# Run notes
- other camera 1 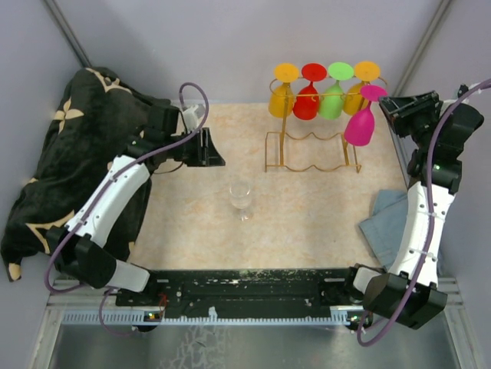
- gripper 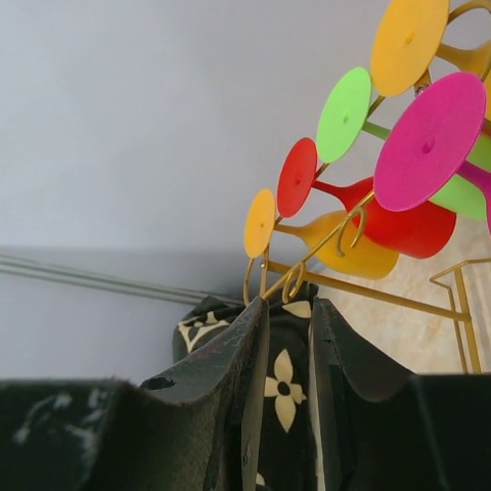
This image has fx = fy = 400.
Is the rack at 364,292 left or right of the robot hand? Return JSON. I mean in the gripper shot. {"value": "right"}
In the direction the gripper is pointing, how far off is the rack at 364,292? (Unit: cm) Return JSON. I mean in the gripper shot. {"value_cm": 16.9}
